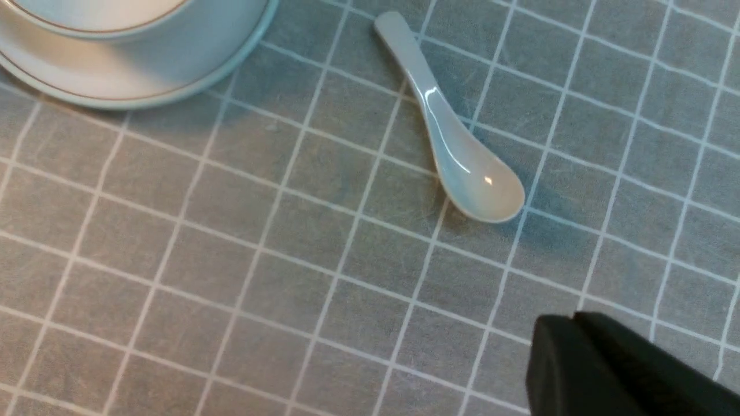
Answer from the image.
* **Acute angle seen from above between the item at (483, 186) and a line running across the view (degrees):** 58
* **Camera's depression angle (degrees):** 83
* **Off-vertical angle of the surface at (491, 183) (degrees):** 63
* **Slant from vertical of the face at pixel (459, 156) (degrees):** 78
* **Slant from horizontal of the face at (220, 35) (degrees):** 4
